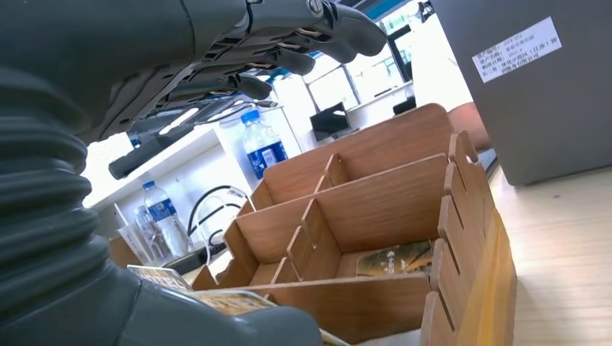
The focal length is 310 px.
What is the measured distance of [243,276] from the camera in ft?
0.98

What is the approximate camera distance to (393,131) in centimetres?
24.5

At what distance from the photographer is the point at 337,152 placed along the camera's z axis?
0.28 meters
